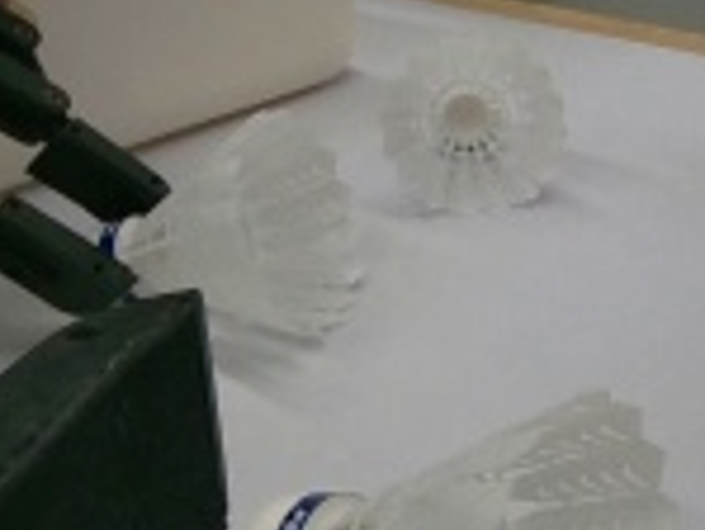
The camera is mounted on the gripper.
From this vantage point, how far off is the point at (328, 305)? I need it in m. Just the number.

0.310

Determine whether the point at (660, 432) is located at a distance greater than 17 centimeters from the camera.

yes

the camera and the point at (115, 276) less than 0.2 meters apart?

no

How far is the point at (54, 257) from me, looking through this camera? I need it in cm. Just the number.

30.2

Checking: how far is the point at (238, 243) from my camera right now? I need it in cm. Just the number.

30.2

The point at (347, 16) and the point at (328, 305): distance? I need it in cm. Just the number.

22.3

